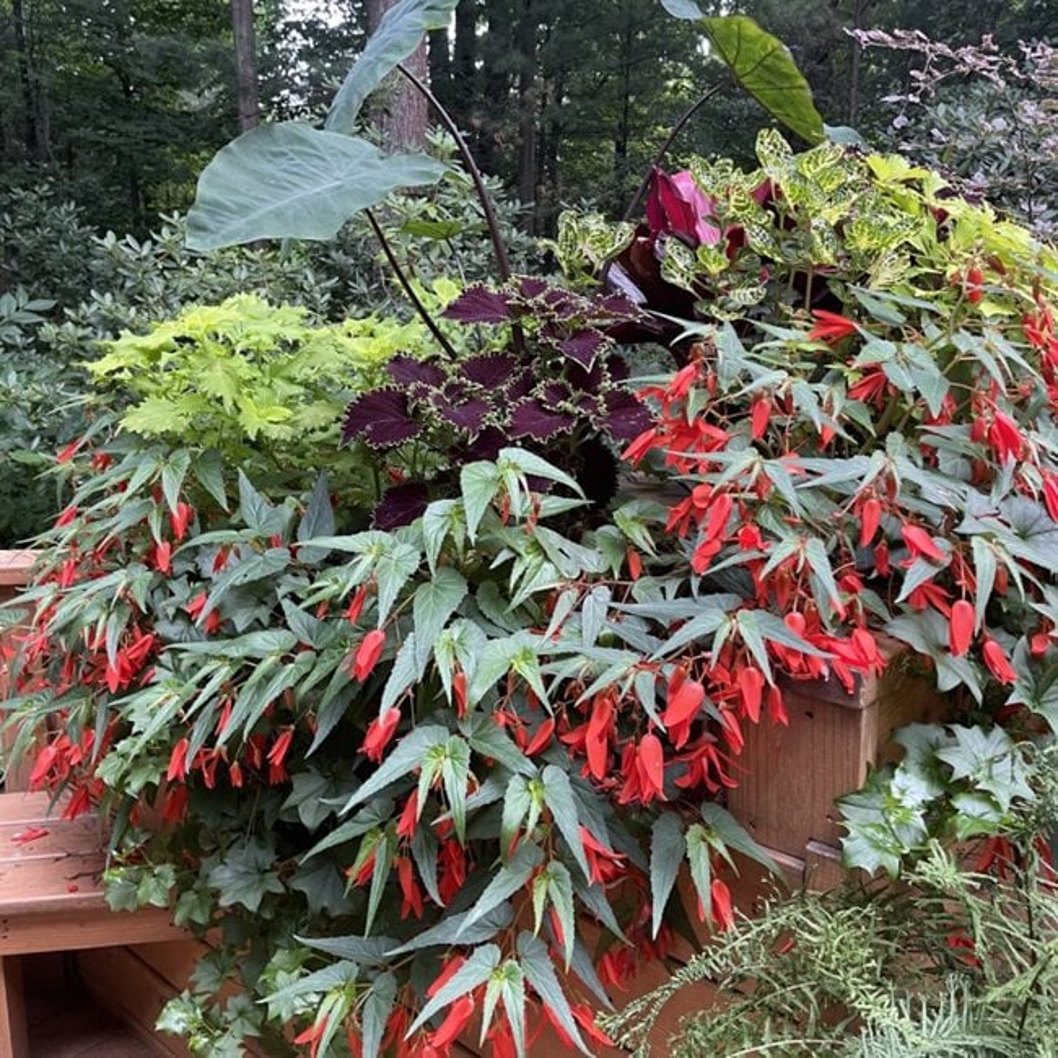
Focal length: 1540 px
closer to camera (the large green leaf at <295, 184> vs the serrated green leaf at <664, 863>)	The serrated green leaf
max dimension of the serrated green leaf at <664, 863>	0.13 m
